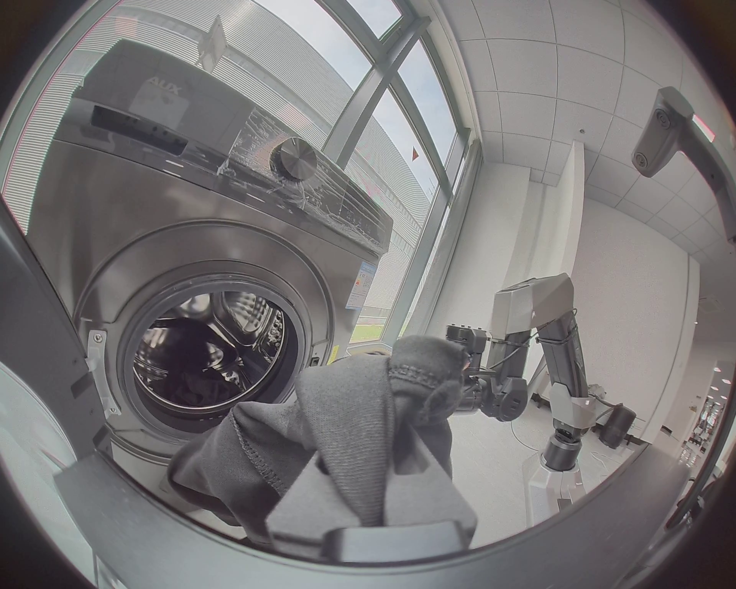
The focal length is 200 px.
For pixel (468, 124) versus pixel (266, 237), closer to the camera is pixel (266, 237).
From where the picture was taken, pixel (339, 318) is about 0.43 meters away.
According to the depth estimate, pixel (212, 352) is 0.50 meters from the camera.
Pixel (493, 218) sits 2.12 meters from the camera.
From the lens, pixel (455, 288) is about 2.27 meters away.
